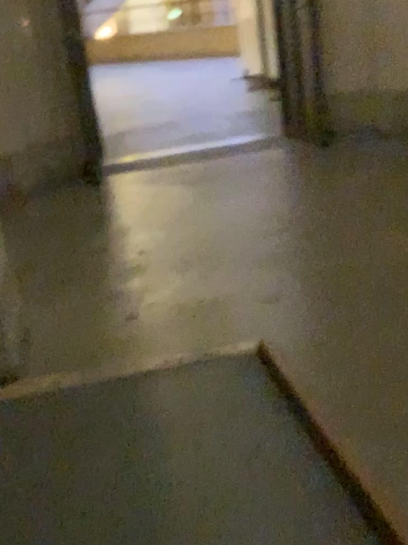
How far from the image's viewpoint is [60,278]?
14.7ft

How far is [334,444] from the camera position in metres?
2.40

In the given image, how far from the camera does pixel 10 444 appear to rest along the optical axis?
2.76 m

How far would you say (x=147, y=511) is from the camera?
2.22 m

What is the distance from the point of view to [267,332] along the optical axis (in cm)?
351

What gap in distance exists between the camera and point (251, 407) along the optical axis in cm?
279

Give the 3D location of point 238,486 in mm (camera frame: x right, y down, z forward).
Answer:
(90, 552, 2287)

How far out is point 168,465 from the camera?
2469mm

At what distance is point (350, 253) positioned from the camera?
4294 mm

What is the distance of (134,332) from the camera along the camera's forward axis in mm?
3693
